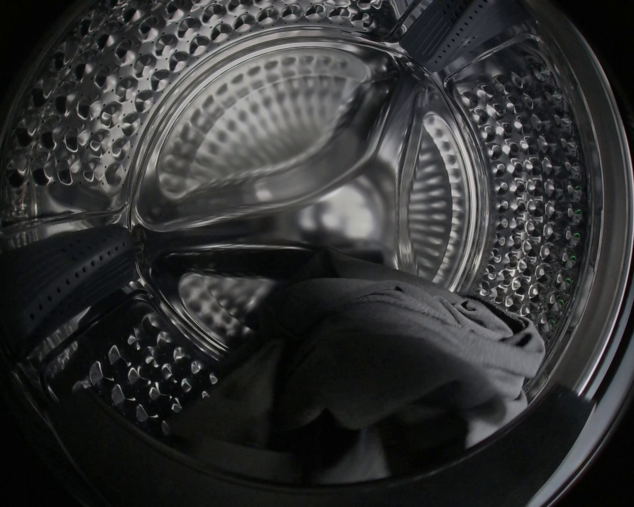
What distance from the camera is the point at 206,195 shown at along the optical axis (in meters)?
0.151

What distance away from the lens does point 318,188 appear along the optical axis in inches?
5.72

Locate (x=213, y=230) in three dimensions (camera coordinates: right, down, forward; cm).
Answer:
(-10.3, -2.2, 15.6)

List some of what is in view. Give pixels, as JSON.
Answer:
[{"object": "drum", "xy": [265, 131]}]

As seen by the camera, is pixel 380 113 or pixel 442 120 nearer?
pixel 380 113

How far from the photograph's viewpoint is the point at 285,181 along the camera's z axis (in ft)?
0.474

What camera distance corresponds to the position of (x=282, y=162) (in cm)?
14.2

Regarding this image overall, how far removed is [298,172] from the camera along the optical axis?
143mm

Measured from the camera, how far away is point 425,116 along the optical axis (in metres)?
0.167

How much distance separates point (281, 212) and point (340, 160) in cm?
7.1

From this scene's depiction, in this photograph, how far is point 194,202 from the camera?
152 millimetres

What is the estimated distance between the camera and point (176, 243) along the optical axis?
6.18 inches

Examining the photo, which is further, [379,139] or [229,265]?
[229,265]

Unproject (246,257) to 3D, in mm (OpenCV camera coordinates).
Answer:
(-68, 5, 161)

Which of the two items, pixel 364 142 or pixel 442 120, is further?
pixel 442 120

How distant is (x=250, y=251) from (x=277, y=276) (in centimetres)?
3.6

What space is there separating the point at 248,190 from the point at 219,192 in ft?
0.105

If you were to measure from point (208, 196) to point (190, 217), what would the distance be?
0.099 feet
